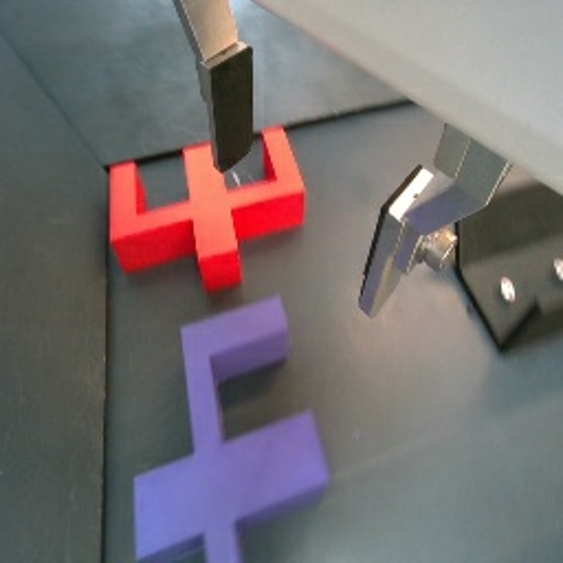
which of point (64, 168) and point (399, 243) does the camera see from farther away Point (64, 168).
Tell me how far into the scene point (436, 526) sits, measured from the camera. 7.8 inches.
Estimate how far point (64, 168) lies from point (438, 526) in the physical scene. 13.3 inches.
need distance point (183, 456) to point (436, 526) 6.1 inches.
